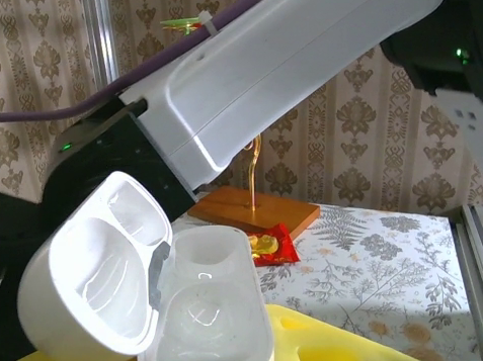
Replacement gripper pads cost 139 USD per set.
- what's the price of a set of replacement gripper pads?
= A set costs 139 USD.
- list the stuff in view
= A robot arm with a purple cable, white molded gripper parts, a yellow object, a red packet, a wooden base with a gold-colored rod, a floral tablecloth and patterned wallpaper.
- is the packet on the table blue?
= No, it's red with some gold or yellow.
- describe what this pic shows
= A white and black robot arm reaches over a table with a floral cloth, with white molded gripper parts in front, a red packet and a wooden stand behind, and damask-patterned wallpaper at the back.
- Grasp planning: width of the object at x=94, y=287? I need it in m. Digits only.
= 0.022
